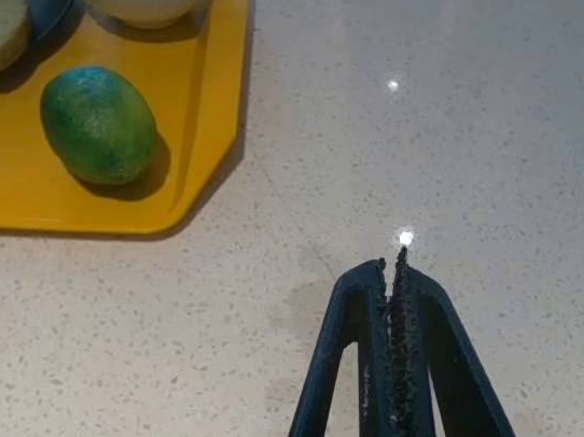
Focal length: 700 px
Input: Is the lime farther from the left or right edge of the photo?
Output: Right.
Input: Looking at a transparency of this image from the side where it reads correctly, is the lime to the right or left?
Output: Left.
